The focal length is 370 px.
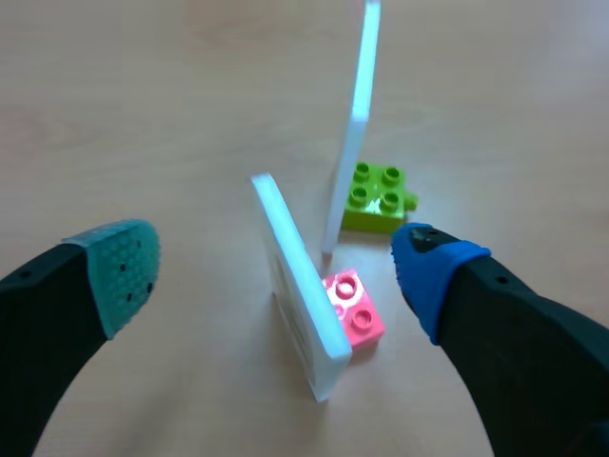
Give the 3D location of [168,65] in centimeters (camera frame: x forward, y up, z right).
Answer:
(29.6, 12.9, -11.4)

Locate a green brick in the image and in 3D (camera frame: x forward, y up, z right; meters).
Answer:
(376, 195), at (0.200, 0.017, 0.035)

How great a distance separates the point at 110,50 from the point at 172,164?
0.133 metres

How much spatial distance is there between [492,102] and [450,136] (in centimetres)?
5.3

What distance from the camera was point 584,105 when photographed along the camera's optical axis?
11.02 inches

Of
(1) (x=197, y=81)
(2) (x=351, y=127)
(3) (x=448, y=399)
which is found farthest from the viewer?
(1) (x=197, y=81)

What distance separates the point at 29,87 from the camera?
0.901 ft

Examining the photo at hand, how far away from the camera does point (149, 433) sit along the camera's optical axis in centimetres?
17.4

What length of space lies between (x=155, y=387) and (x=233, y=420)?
0.140ft

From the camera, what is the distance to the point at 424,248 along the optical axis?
107mm

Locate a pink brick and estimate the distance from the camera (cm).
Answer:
(355,306), 17.4 cm

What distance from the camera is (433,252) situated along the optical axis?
0.102m

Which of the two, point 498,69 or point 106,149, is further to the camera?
point 498,69

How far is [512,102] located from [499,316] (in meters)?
0.255

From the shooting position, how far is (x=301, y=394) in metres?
0.185

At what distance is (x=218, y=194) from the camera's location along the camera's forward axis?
24.0 centimetres

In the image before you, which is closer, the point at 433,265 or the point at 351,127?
the point at 433,265

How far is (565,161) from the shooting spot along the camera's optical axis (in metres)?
0.253

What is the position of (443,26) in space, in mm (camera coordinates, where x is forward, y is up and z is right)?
(321, 175, 116)
